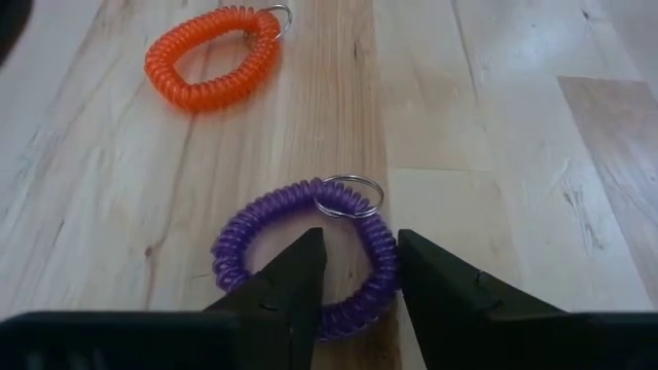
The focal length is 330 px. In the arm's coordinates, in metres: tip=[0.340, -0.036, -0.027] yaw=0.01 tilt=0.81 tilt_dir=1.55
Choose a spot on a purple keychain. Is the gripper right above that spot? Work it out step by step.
Purple keychain: at (382, 256)
Going straight down, the gripper lands at: (362, 246)
Gap right in the image: about 0.004 m
Gap up in the image: about -0.007 m
Image right, in the arm's axes = (cos(yaw), sin(yaw)) = (cos(0.01), sin(0.01)) = (1.000, 0.010)
Image up, in the arm's axes = (-sin(yaw), cos(yaw)) = (-0.010, 1.000)
Move = gap right * image right + gap up * image up = 0.004 * (1.000, 0.010) + (-0.007) * (-0.010, 1.000) = (0.004, -0.007) m
Target = tip + move = (0.340, -0.036) + (0.004, -0.007) = (0.344, -0.043) m
Distance to move = sqrt(0.004^2 + (-0.007)^2) = 0.008 m
Lined up (within 0.02 m)? 0.008 < 0.02, so yes
